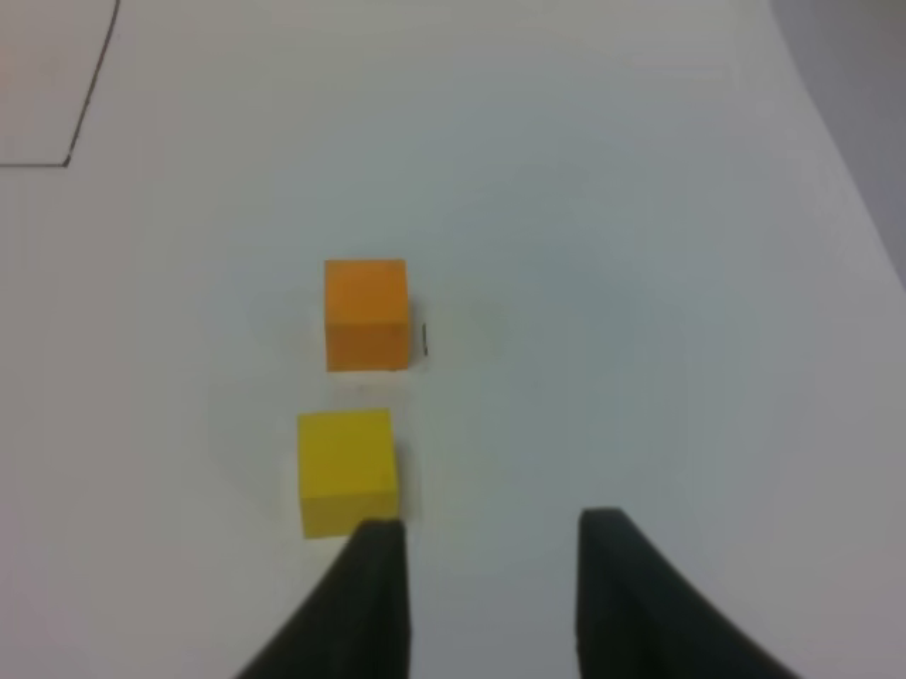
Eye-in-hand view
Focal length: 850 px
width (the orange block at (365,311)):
1.5 in
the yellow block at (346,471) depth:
13.7 in
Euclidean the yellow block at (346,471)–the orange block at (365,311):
3.2 in
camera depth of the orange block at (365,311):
15.5 in
